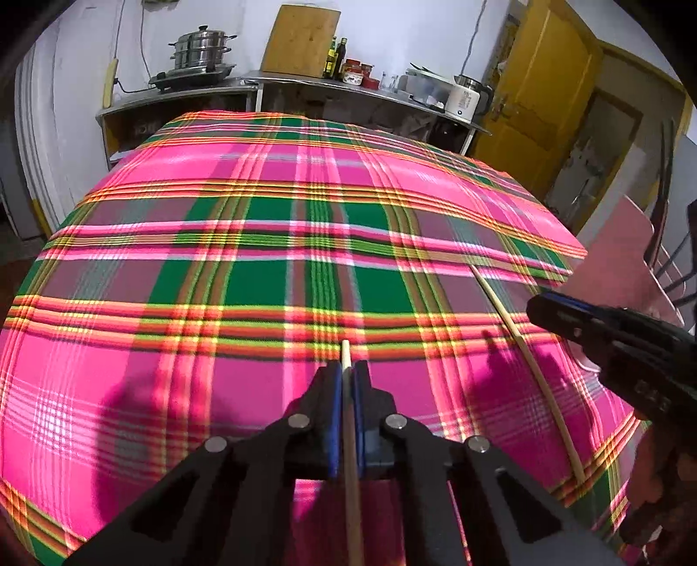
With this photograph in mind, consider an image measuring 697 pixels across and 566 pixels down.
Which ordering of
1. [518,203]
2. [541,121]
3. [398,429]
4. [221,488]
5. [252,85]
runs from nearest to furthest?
[221,488], [398,429], [518,203], [252,85], [541,121]

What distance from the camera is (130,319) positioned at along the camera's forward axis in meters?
0.113

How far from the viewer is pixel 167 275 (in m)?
0.137

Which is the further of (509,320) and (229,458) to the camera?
(509,320)

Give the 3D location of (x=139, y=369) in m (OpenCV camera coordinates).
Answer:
(-0.100, 0.034, 0.100)

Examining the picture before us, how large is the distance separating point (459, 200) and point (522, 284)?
0.128 metres

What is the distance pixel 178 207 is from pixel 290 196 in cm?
9.5

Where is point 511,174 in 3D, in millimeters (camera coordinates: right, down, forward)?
(1081, -805, 1349)

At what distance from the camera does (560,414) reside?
12.9 centimetres

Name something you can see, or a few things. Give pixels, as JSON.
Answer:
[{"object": "wooden chopstick", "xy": [350, 457]}]

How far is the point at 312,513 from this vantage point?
0.272 ft

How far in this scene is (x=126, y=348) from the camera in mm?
103

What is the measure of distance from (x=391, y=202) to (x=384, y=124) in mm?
1370

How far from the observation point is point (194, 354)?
113 mm

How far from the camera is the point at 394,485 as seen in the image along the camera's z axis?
0.097 m

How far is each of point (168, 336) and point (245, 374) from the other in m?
0.046

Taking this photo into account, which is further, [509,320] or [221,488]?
[509,320]

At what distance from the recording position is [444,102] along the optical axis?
103.0 cm
